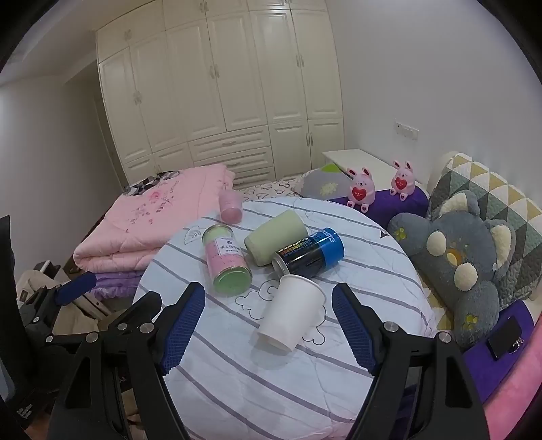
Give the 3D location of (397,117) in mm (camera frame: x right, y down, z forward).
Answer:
(878, -783, 1060)

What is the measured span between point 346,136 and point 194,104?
1.523 meters

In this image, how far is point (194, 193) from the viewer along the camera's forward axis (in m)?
1.154

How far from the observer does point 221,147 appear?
1.855m

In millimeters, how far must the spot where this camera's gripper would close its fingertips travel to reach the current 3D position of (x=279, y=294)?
140

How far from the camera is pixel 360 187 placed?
706 millimetres

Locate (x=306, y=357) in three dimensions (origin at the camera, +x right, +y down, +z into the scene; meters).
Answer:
(0.050, 0.163, 0.234)

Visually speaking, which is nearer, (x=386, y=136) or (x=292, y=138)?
(x=386, y=136)

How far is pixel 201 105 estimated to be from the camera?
1.591 meters

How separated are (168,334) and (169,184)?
1.397 metres

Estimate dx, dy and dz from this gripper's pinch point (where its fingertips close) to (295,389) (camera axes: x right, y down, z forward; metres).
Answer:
(0.033, 0.154, 0.070)

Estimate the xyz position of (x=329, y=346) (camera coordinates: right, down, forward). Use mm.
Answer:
(81, 152, 241)

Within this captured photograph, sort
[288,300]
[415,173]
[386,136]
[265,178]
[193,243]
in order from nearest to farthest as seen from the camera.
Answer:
[288,300]
[193,243]
[415,173]
[386,136]
[265,178]

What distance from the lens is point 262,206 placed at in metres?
0.562

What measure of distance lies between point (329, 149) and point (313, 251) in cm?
199.7

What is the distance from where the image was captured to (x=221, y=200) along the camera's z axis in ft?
1.686

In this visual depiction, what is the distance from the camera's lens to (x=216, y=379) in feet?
0.716

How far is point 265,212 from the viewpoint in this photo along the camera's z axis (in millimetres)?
535

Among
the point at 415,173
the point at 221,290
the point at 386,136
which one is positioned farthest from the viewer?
the point at 386,136

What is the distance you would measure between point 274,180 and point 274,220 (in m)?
1.824

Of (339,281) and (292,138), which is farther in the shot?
(292,138)

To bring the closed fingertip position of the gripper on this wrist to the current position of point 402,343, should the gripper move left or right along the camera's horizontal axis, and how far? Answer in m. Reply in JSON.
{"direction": "right", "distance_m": 0.053}

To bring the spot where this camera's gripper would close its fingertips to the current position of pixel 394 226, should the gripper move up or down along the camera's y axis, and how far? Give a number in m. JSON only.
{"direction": "up", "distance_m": 0.061}

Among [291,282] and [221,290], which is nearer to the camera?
[291,282]

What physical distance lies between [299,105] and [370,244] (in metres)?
1.816

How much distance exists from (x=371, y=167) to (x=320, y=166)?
83.1cm

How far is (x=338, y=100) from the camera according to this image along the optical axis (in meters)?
1.707
